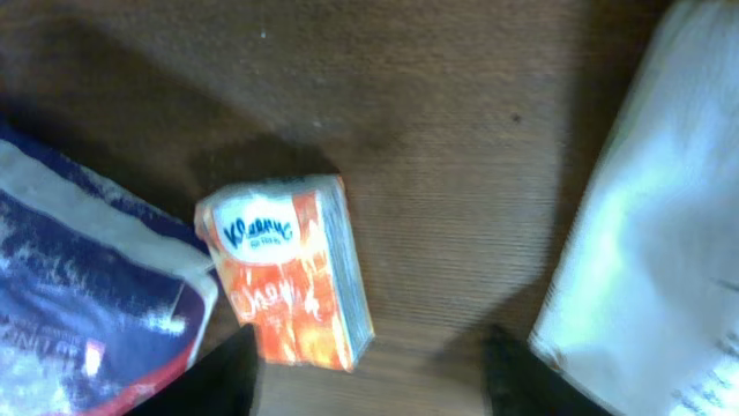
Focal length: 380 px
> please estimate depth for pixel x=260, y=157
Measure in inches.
5.9
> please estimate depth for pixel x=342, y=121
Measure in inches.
5.4
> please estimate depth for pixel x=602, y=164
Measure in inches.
4.6
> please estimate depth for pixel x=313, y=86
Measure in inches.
5.3
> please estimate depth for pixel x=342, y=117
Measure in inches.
5.3
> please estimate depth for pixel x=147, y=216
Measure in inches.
6.1
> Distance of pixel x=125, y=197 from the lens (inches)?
6.3
